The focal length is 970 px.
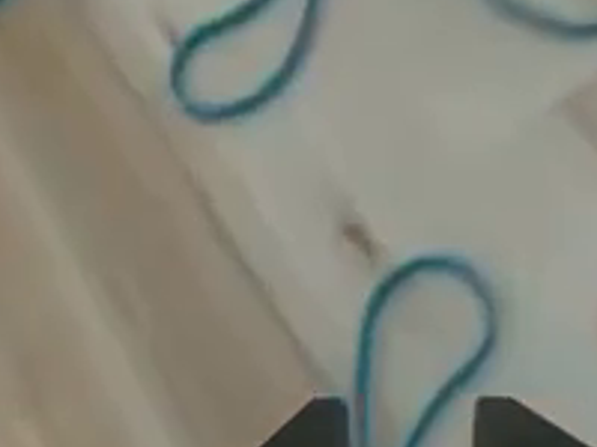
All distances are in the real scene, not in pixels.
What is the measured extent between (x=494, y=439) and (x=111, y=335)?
143 millimetres

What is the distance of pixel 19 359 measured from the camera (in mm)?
229

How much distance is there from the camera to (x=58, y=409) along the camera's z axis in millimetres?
222

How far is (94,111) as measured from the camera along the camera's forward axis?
248mm

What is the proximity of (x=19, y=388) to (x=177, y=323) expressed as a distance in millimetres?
41

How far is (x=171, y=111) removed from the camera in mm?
241

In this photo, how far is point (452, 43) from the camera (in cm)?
22.6

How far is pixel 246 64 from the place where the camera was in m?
0.240

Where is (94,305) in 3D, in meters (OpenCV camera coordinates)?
(-0.048, 0.020, 0.228)

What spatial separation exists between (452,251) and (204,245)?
5.8 centimetres

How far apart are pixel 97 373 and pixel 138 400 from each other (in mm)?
13

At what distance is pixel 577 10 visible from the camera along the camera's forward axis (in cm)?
22.0

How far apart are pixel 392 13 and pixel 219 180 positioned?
0.189 ft

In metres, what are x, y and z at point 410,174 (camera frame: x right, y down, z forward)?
(0.025, -0.011, 0.218)

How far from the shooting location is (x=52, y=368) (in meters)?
0.226

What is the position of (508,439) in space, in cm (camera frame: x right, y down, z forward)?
(2.0, 2.1, 9.2)

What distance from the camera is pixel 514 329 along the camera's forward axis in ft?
0.653
